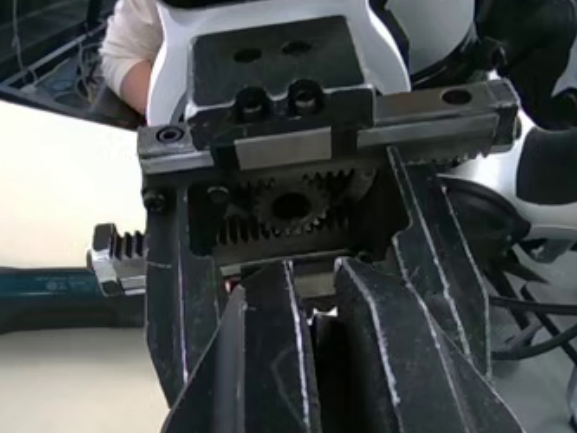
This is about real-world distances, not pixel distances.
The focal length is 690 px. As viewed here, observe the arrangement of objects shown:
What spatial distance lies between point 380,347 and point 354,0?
0.314ft

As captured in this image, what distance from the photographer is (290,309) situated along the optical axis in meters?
0.074

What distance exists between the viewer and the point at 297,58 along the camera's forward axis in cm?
13.9

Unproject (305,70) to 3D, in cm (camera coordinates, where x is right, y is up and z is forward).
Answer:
(0.3, 2.9, 13.5)

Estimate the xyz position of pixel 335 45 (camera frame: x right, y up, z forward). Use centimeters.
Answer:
(0.9, 3.5, 14.1)

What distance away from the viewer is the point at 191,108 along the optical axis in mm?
137

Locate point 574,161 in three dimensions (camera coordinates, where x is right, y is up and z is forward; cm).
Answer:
(12.9, 2.5, 31.3)

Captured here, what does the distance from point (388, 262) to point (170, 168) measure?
0.151 feet

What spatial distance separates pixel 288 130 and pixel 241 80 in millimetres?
15

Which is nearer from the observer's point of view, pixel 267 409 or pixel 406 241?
pixel 267 409

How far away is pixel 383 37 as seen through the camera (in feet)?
0.522

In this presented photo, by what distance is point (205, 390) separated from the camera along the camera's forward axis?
2.62 inches

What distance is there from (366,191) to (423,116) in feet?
0.065

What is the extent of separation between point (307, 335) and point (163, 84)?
106 mm

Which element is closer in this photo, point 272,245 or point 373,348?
point 373,348

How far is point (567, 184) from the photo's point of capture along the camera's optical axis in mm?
313

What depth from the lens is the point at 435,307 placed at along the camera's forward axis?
10.7cm

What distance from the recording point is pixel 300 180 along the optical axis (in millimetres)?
137

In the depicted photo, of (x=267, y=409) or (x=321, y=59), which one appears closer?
(x=267, y=409)

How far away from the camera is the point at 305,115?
13.0cm

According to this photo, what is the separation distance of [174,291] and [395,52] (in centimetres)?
8.4
